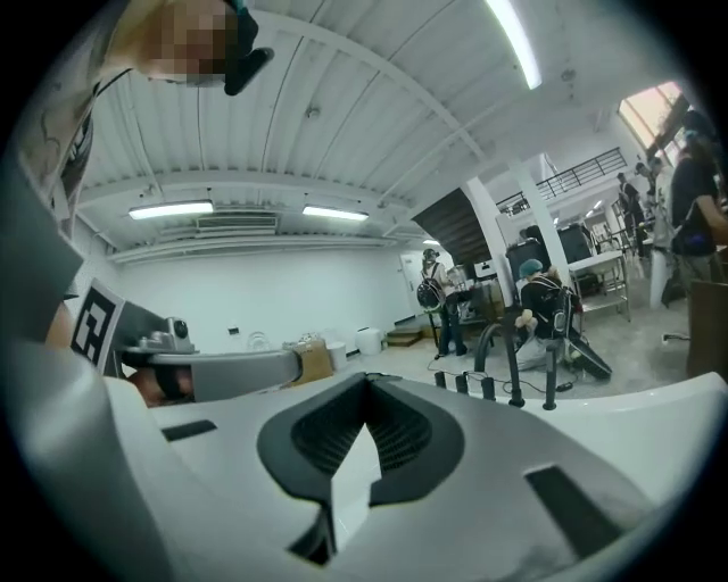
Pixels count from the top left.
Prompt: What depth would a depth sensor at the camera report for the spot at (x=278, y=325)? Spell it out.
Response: three hundred two centimetres

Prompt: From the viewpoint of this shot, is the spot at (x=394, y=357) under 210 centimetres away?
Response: no

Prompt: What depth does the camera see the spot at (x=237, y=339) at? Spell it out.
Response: two hundred fifty-eight centimetres

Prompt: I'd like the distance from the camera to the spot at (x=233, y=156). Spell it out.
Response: one hundred thirty-six centimetres

